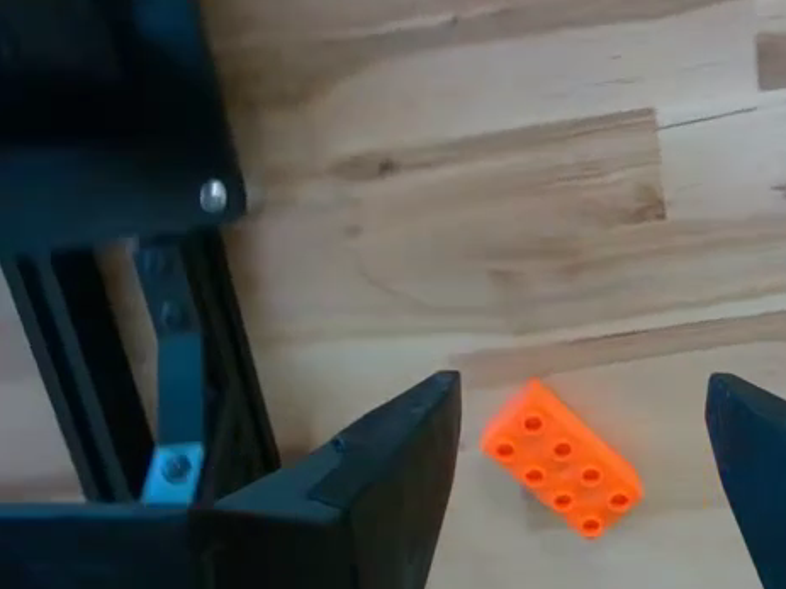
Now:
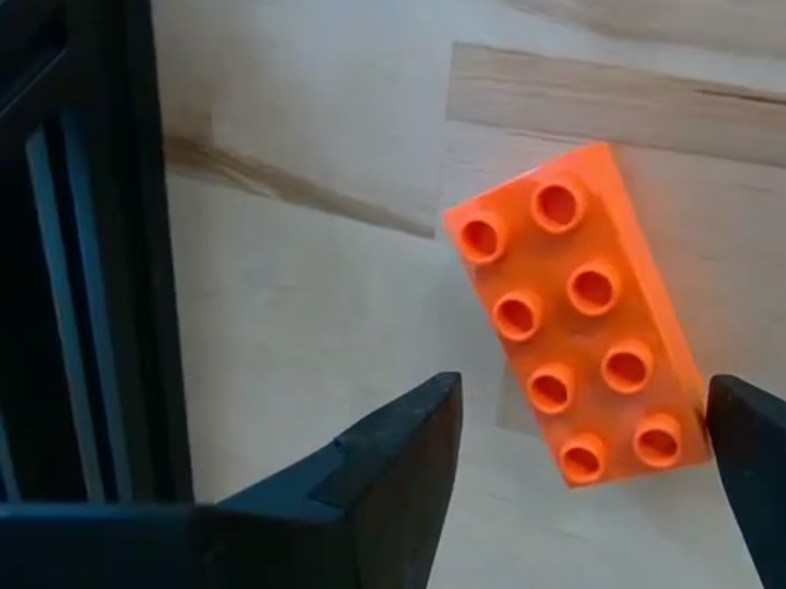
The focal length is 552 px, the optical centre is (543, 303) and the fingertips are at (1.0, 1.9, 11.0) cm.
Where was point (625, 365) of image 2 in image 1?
[589, 474]
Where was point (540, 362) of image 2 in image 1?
[554, 491]
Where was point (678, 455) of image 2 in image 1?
[629, 501]
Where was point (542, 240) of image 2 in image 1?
[531, 440]
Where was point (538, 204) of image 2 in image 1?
[525, 427]
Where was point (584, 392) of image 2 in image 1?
[578, 495]
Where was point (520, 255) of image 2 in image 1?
[524, 450]
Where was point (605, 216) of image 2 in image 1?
[552, 418]
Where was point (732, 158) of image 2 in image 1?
[600, 364]
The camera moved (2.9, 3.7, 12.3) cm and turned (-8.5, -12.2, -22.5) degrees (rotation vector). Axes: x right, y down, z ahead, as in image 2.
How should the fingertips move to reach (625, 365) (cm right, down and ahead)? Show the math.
Same point in image 1: (589, 474)
Lens distortion: too large to triangulate
Estimated depth ≈ 10.1 cm
Right of the camera = (x - centre x) * depth / focal length = (625 - 543) * 10.1 / 552 = 1.5 cm
Down from the camera = (y - centre y) * depth / focal length = (365 - 303) * 10.1 / 552 = 1.1 cm
Offset = (right, down, depth) - fingertips = (1.5, 1.1, 10.1) - (1.0, 1.9, 11.0) = (0.5, -0.8, -0.9) cm
Between the fingers? maybe
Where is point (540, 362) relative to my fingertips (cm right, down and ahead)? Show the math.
Same point in image 1: (554, 491)
Lens distortion: small
With the camera's turn undone = (554, 491) rotated by (8.5, 12.2, 22.5) degrees = (612, 420)
Shift in x = 612 - 540 = 72 px
Pixels from centre = 612 - 543 = 69 px
Depth = (focal length * move right - pixels from centre * move ahead) / shift = (552 * 2.9 - 69 * 12.3) / 72 = (1600.8 - 848.7) / 72 = 752.1 / 72 = 10.4 cm
Right of the camera = (x - centre x) * depth / focal length = (540 - 543) * 10.4 / 552 = -0.1 cm
Down from the camera = (y - centre y) * depth / focal length = (362 - 303) * 10.4 / 552 = 1.1 cm
Offset = (right, down, depth) - fingertips = (-0.1, 1.1, 10.4) - (1.0, 1.9, 11.0) = (-1.1, -0.8, -0.6) cm
Between the fingers? yes
